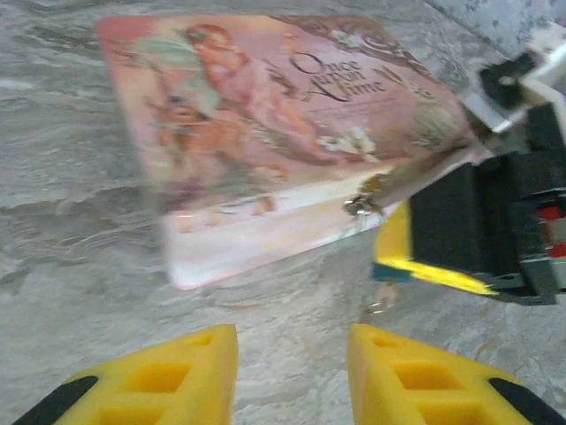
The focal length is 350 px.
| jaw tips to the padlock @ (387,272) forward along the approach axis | 8.7 cm |
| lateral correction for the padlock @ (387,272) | right |
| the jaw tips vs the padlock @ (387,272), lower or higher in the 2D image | lower |
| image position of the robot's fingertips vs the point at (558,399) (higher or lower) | higher |
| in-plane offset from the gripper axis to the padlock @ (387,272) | right: 5.5 cm / down: 4.0 cm |
